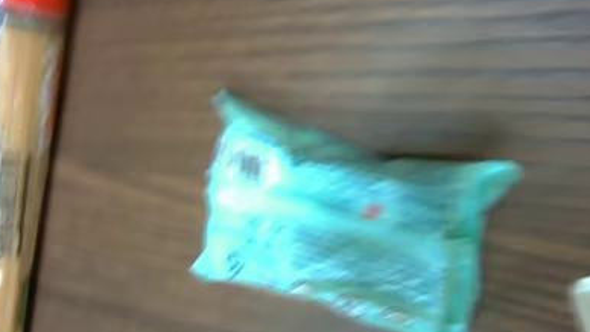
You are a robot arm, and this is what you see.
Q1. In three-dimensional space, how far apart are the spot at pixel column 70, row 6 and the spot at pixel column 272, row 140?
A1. My estimate is 12.6 cm.

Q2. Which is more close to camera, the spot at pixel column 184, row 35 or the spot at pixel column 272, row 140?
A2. The spot at pixel column 272, row 140 is in front.

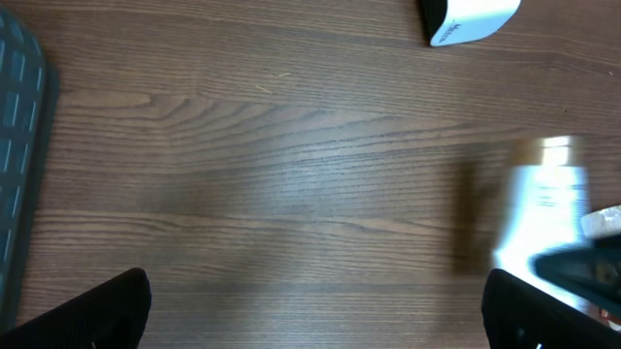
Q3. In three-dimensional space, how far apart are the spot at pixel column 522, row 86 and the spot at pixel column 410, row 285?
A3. My estimate is 28.7 cm.

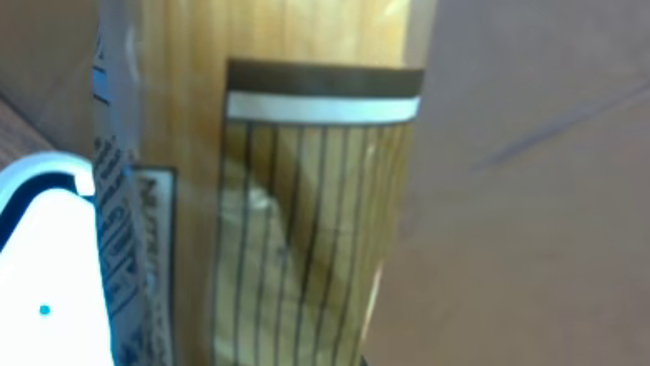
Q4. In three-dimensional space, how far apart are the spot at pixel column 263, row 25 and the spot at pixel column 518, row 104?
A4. My estimate is 17.2 cm.

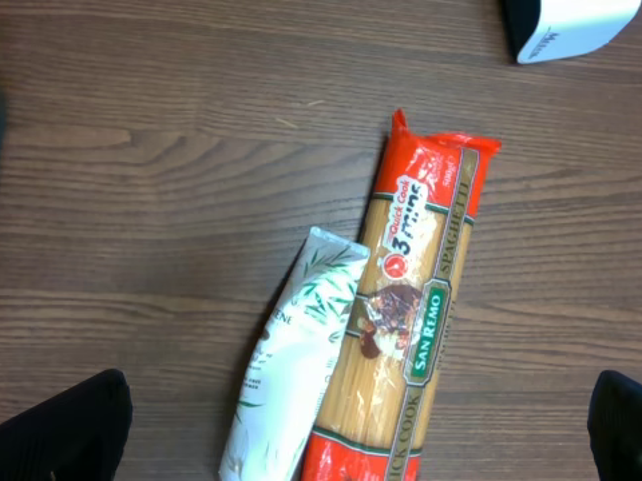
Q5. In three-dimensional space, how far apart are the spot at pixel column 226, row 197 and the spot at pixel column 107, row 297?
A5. My estimate is 11.3 cm.

